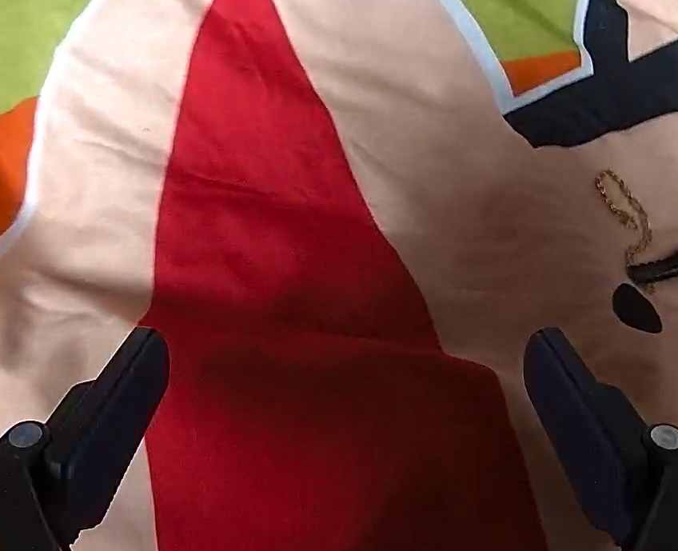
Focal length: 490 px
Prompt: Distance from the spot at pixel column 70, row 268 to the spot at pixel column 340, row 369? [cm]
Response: I'd say 13.3cm.

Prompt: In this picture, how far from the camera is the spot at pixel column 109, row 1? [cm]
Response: Approximately 23.6cm.

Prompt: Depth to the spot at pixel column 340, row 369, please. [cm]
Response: Approximately 17.0cm.

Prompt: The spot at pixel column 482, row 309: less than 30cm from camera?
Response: yes

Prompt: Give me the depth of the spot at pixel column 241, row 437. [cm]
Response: I'd say 15.3cm.

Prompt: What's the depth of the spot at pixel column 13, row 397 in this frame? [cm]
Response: Roughly 14.3cm from the viewpoint.

